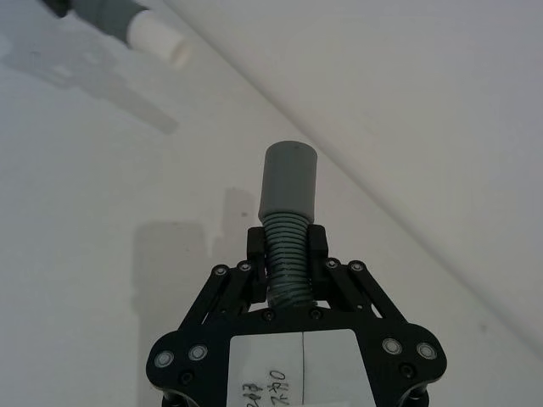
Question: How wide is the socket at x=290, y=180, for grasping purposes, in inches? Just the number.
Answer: 1.1

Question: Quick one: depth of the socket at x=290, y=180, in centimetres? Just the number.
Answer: 17.5

